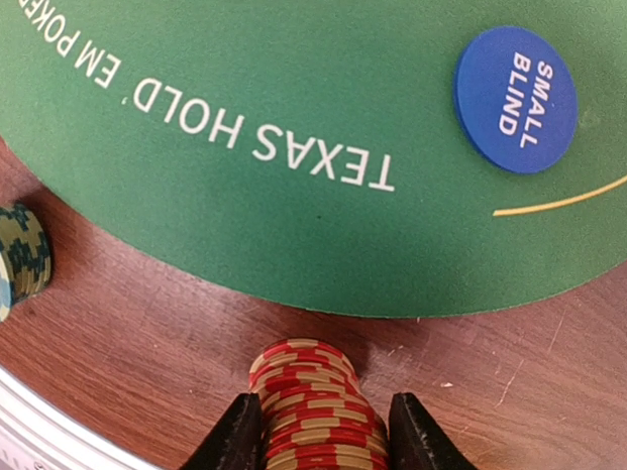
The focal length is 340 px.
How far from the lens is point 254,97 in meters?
0.09

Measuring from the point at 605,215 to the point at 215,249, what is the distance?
146mm

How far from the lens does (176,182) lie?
99 millimetres

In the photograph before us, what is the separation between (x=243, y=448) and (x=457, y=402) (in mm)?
98

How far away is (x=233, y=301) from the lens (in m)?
0.11

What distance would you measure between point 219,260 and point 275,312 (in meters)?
0.03

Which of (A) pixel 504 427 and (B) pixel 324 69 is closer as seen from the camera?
(B) pixel 324 69

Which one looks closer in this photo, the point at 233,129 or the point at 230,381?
the point at 233,129

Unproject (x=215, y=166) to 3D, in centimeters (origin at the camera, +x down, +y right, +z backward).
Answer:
(-2.0, -2.9, -9.8)

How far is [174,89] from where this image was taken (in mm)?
92

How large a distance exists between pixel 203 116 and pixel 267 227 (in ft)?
0.13

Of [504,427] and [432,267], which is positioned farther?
[504,427]

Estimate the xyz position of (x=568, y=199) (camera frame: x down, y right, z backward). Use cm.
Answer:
(-1.3, 9.2, -10.0)

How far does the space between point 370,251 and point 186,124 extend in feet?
0.22

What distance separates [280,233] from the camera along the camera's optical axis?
0.338 ft

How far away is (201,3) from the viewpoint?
85mm

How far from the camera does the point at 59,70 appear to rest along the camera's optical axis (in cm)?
8.8

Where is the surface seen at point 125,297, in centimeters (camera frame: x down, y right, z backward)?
(2.3, -6.9, -11.2)

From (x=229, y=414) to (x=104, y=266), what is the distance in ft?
0.23

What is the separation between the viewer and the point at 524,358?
11.9cm

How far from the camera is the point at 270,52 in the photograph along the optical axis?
0.293 feet
